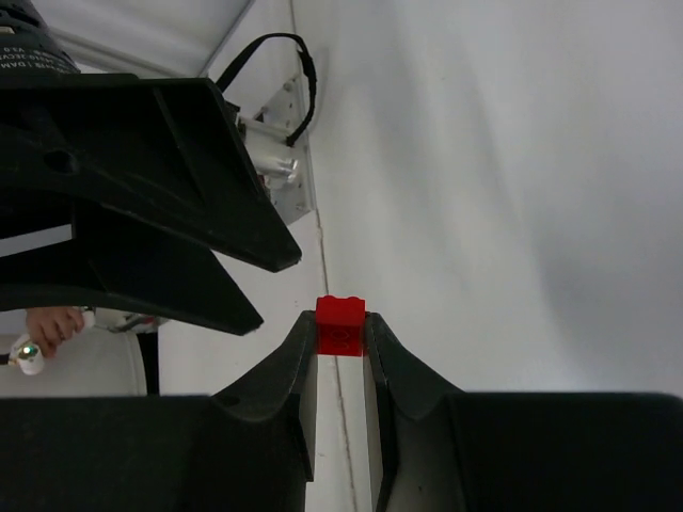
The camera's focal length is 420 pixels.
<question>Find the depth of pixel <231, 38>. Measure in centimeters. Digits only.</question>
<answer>74.0</answer>
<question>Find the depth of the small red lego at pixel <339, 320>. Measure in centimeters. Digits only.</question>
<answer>13.5</answer>
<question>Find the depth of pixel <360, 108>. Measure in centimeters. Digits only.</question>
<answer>47.6</answer>
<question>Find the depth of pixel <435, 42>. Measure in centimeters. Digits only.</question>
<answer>39.8</answer>
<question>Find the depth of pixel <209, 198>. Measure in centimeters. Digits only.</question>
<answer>15.3</answer>
